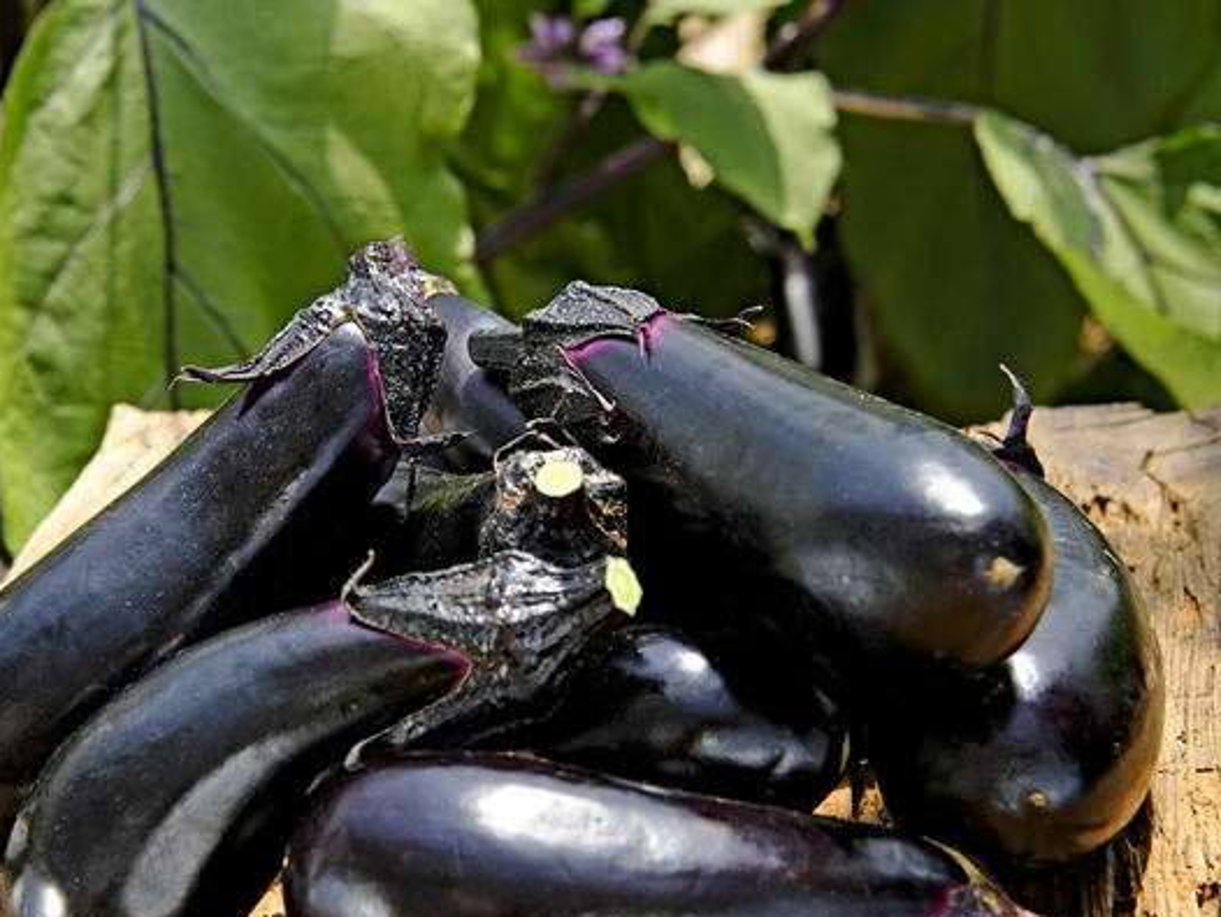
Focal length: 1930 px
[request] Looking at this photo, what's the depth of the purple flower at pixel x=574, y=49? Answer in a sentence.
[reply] The camera sees the purple flower at pixel x=574, y=49 at a depth of 65.0 cm.
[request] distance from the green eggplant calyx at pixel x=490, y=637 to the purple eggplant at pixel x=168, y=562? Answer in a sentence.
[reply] The purple eggplant at pixel x=168, y=562 lies at a distance from the green eggplant calyx at pixel x=490, y=637 of about 7.0 cm.
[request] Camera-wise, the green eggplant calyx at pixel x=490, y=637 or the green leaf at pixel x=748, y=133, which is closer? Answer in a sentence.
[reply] Out of the green eggplant calyx at pixel x=490, y=637 and the green leaf at pixel x=748, y=133, closest to the camera is the green eggplant calyx.
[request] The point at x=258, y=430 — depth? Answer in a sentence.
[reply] The point at x=258, y=430 has a depth from the camera of 40.2 cm.
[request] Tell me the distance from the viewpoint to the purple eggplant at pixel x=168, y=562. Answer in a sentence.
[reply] Relative to the camera, the purple eggplant at pixel x=168, y=562 sits at a depth of 39.7 cm.
